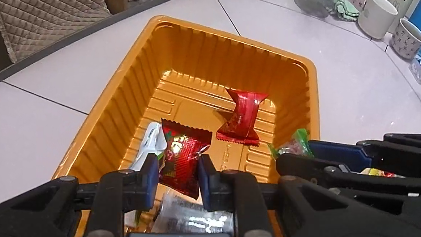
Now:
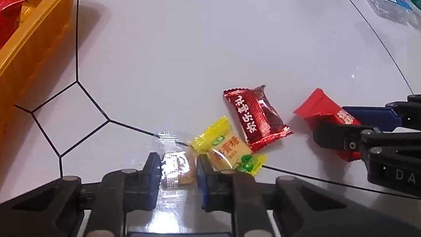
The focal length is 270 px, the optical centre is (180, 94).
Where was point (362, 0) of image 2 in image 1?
[408, 72]
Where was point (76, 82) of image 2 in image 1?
hidden
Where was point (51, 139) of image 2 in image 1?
hidden
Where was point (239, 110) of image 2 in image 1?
hidden
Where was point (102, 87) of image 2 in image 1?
hidden
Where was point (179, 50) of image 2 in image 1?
[341, 126]
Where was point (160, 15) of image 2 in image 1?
[323, 101]
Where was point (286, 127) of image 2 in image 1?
hidden
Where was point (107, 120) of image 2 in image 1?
hidden
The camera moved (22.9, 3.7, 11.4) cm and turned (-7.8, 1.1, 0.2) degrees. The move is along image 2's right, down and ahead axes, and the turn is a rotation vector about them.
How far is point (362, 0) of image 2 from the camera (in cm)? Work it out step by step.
Match in image 1: (408, 72)
Lens distortion: too large to triangulate
Estimated depth ≈ 33.7 cm
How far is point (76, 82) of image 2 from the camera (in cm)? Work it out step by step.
Match in image 1: hidden, so can't triangulate
Estimated depth ≈ 20.5 cm
